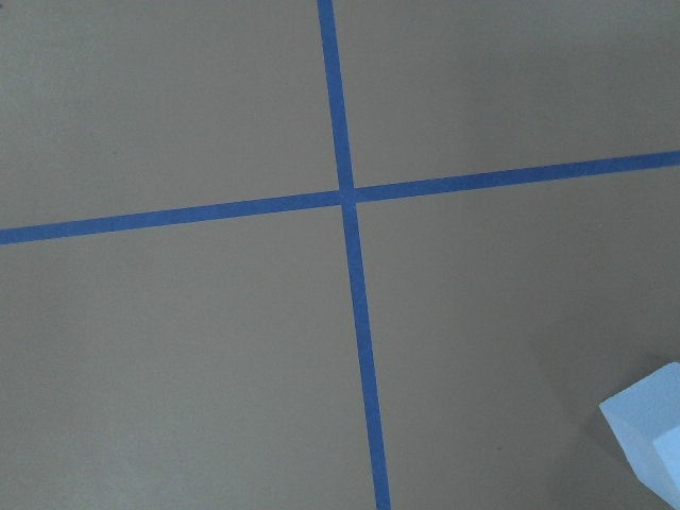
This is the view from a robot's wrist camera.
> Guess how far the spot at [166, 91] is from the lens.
Estimated at 326 mm.
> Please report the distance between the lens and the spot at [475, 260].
Depth: 334 mm.
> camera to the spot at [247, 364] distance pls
Estimated at 340 mm.
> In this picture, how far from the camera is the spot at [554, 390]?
The camera is 341 mm from the spot at [554, 390].
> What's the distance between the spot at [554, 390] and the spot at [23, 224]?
approx 380 mm
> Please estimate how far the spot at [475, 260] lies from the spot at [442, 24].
Straight line: 157 mm.
